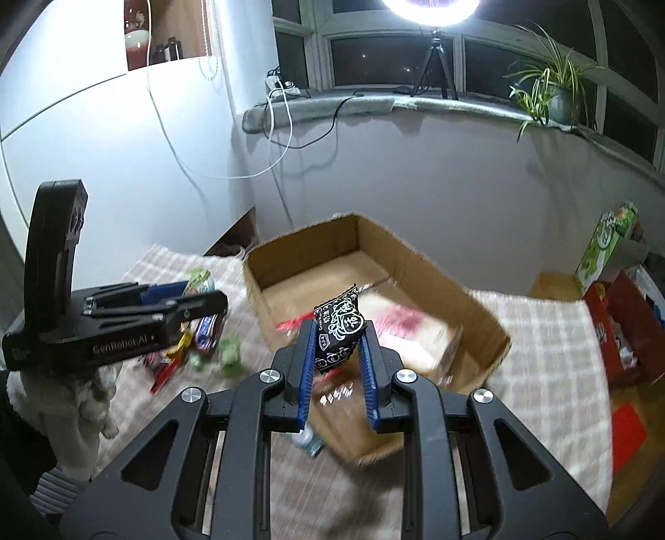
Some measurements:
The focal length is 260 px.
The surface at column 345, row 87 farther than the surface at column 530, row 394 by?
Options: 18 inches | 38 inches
38 inches
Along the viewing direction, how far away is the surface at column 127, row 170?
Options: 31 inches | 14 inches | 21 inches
14 inches
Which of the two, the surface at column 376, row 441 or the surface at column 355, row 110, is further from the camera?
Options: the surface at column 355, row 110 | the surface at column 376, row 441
the surface at column 355, row 110
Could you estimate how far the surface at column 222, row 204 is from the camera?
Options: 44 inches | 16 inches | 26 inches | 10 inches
26 inches
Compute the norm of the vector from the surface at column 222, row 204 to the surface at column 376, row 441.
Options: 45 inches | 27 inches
27 inches
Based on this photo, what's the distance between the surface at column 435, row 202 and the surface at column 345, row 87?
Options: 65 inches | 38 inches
38 inches
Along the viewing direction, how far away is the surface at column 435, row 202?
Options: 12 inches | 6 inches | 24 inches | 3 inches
24 inches
